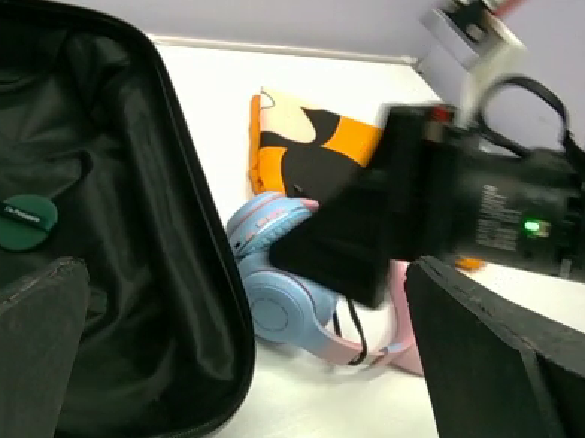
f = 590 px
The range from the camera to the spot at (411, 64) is 1072 mm.
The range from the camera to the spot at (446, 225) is 282 mm.
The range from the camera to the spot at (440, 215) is 280 mm.
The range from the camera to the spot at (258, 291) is 473 mm.
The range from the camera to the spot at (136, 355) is 416 mm.
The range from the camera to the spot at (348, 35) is 966 mm.
